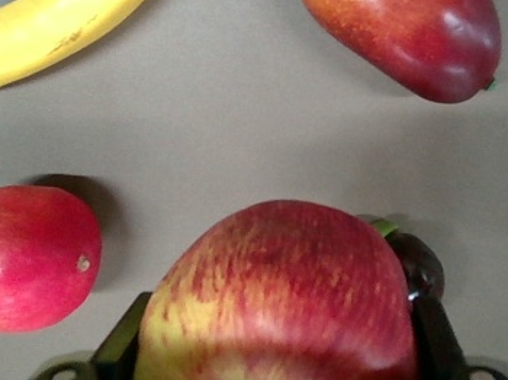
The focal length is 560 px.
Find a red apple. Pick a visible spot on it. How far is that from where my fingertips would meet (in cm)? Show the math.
Where the fingertips would meet: pixel (288, 336), depth ≈ 16.4 cm
Red apple: pixel (18, 254), depth ≈ 26.8 cm
Ahead = object depth − fingertip depth = 26.8 − 16.4 = 10.4 cm
Right of the fingertips ≈ -13.6 cm
Down from the fingertips ≈ 0.1 cm
Straight-line distance = √(ahead² + right² + down²) = √(10.4² + (-13.6)² + 0.1²) = 17.1 cm
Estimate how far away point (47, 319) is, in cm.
28.7
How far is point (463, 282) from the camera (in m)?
0.338
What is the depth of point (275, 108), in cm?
31.6
